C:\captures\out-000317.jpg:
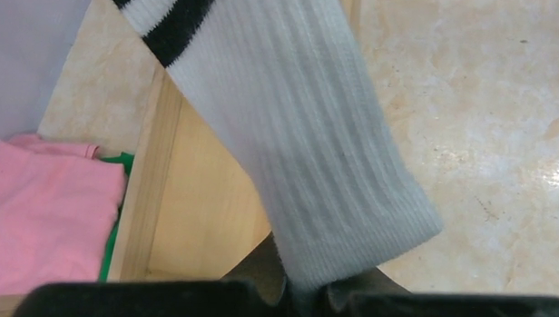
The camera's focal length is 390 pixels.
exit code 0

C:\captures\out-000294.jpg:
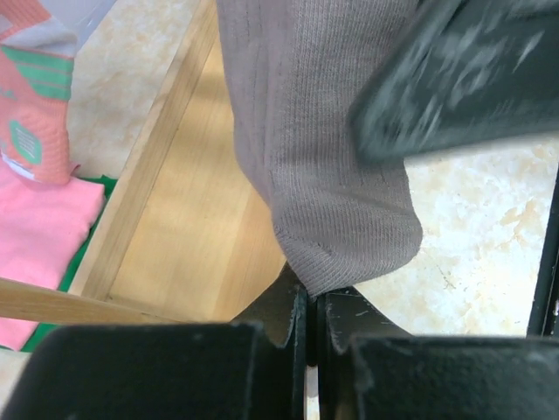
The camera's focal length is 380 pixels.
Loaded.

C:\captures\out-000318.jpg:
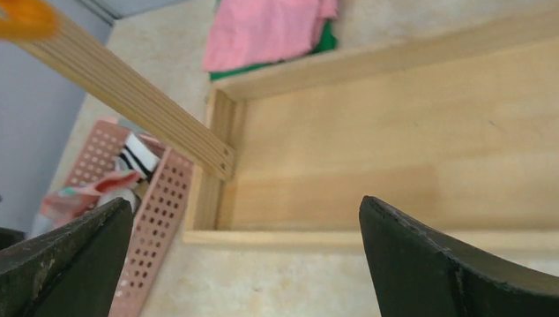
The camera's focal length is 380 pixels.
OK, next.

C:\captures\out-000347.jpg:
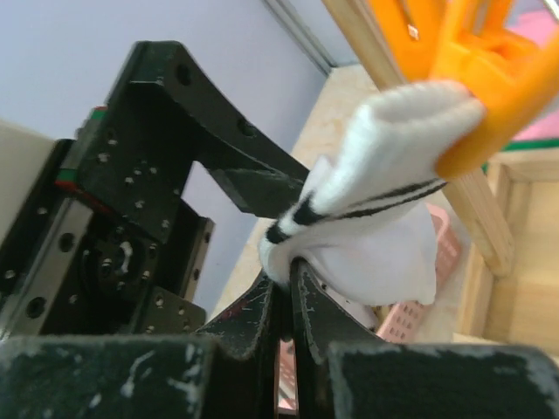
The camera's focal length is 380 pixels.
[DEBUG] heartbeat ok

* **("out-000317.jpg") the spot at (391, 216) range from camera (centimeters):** 8.0
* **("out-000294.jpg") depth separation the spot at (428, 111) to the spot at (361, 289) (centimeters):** 35.1
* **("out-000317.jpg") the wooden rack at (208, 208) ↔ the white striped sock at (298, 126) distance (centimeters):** 41.1
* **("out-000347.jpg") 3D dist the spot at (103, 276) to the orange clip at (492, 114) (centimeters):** 13.3
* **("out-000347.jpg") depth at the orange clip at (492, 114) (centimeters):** 9.2
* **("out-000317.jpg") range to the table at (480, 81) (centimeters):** 42.1
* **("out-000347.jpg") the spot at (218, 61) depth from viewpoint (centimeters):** 72.0
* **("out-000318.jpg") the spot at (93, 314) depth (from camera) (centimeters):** 10.9
